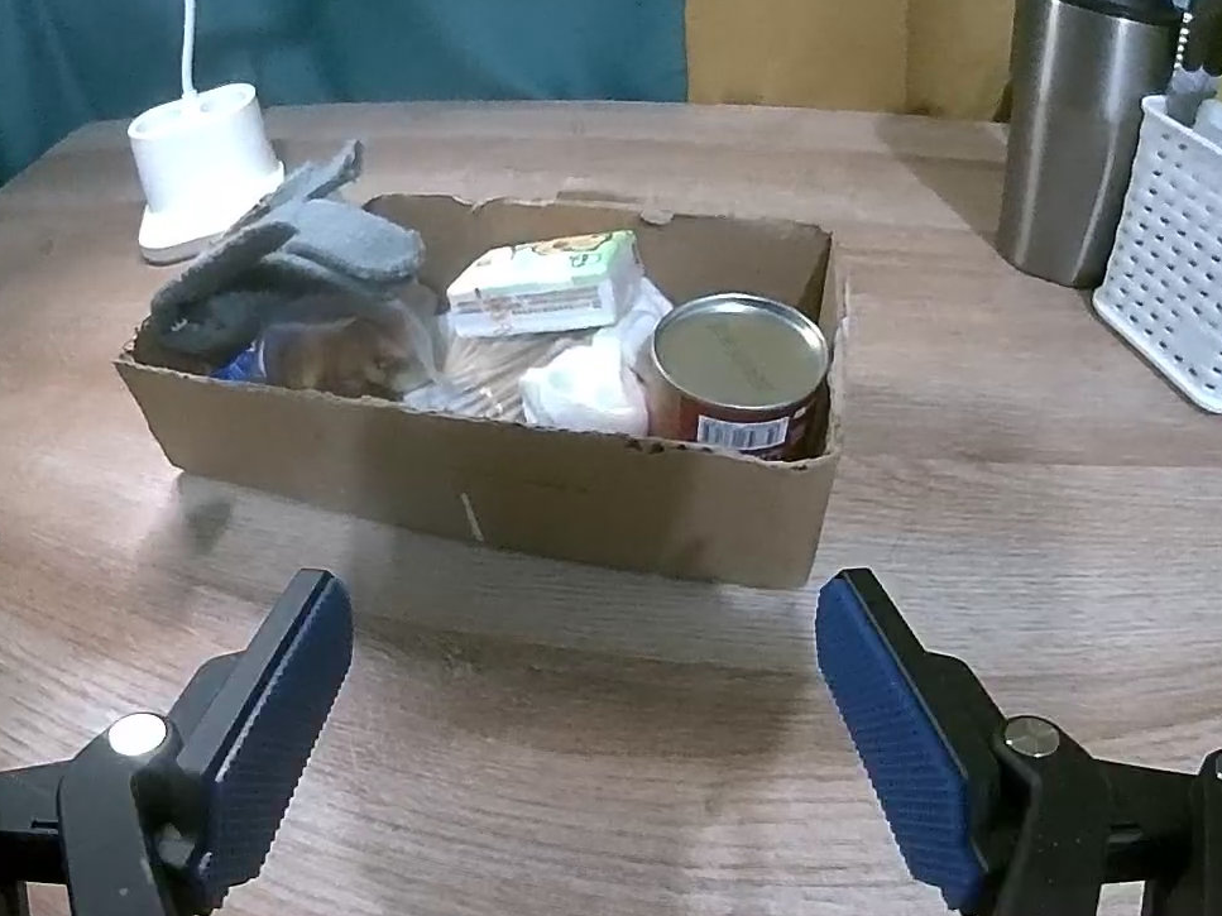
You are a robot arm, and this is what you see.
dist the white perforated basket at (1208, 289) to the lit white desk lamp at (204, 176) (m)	0.560
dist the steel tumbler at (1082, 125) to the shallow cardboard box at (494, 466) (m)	0.307
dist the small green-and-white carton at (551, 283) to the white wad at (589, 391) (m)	0.044
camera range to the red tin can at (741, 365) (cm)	23.2
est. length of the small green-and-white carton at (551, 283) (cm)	7.4
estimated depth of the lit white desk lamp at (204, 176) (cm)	45.0
